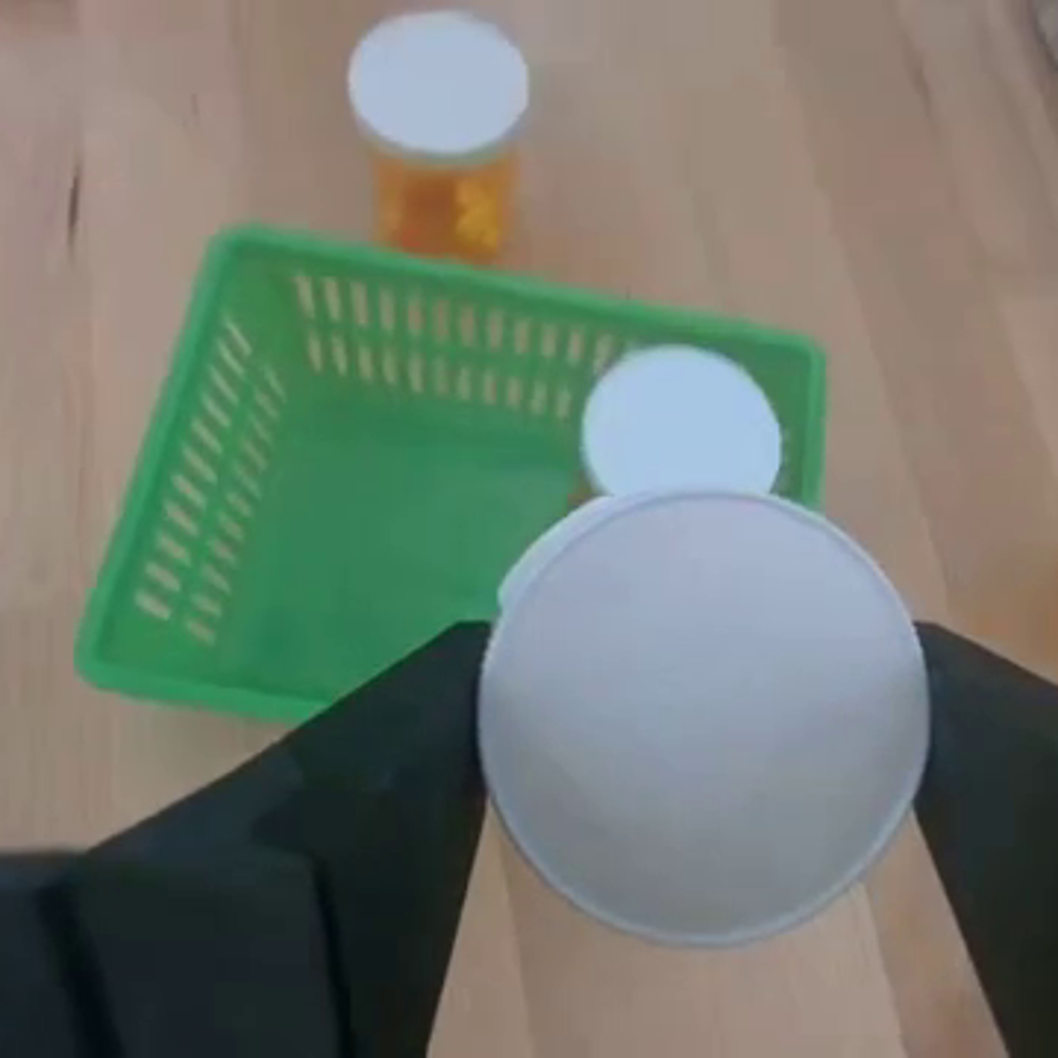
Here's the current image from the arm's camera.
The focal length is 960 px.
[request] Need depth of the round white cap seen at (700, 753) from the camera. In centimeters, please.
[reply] Approximately 9.0 cm.
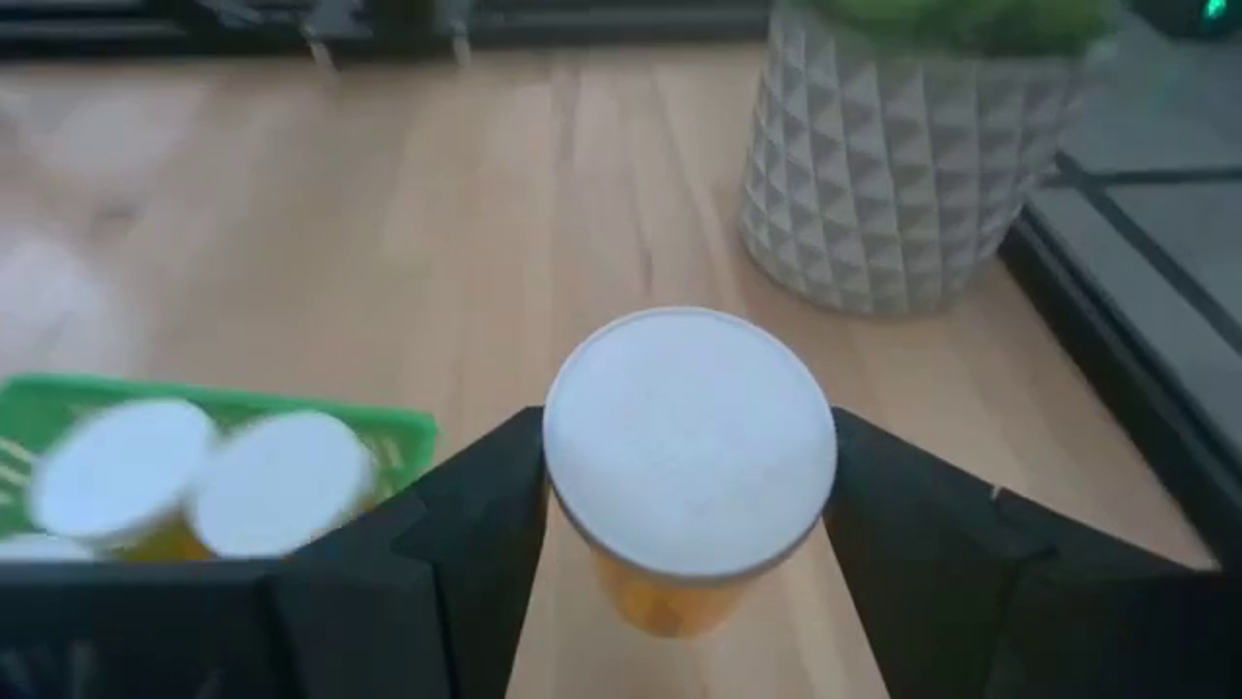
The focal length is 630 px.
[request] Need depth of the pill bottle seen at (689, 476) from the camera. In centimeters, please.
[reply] Approximately 9.1 cm.
